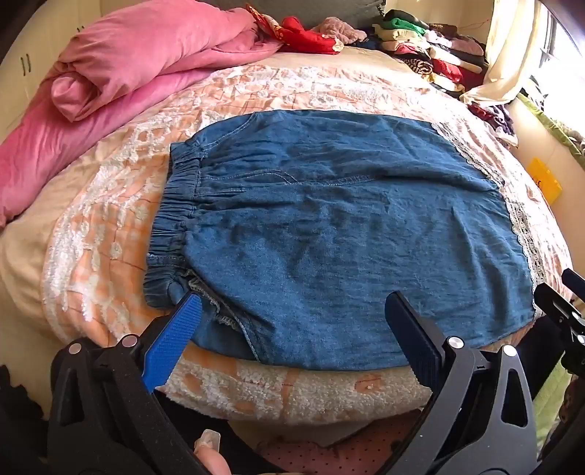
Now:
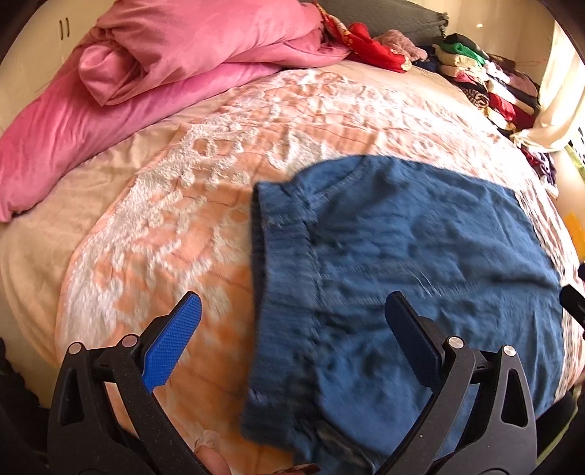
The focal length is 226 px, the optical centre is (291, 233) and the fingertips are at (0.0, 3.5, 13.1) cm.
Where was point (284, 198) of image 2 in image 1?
[186, 148]
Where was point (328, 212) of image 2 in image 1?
[216, 151]
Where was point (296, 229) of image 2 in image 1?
[191, 163]
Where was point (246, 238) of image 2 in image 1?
[165, 179]
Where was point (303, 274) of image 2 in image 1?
[188, 182]
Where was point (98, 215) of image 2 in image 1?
[74, 196]
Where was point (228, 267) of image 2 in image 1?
[150, 194]
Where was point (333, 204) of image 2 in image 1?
[221, 146]
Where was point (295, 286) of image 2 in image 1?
[182, 188]
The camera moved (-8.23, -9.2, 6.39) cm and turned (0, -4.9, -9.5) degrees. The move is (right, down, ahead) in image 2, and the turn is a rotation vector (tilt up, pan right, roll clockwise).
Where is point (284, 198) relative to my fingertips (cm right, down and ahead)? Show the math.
Same point in image 1: (186, 148)
Lens distortion: too large to triangulate
Depth by eye ≈ 18.6 cm
Right of the camera = (x − centre x) × depth ÷ focal length = (284 − 291) × 18.6 ÷ 226 = -0.6 cm
Down from the camera = (y − centre y) × depth ÷ focal length = (198 − 233) × 18.6 ÷ 226 = -2.9 cm
Offset = (right, down, depth) − fingertips = (-0.6, -2.9, 18.6) − (0.0, 3.5, 13.1) = (-0.6, -6.4, 5.5) cm
Between the fingers? no
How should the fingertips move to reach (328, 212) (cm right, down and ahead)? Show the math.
Same point in image 1: (216, 151)
Lens distortion: too large to triangulate
Depth by eye ≈ 18.5 cm
Right of the camera = (x − centre x) × depth ÷ focal length = (328 − 291) × 18.5 ÷ 226 = 3.0 cm
Down from the camera = (y − centre y) × depth ÷ focal length = (212 − 233) × 18.5 ÷ 226 = -1.7 cm
Offset = (right, down, depth) − fingertips = (3.0, -1.7, 18.5) − (0.0, 3.5, 13.1) = (3.0, -5.2, 5.4) cm
Between the fingers? no
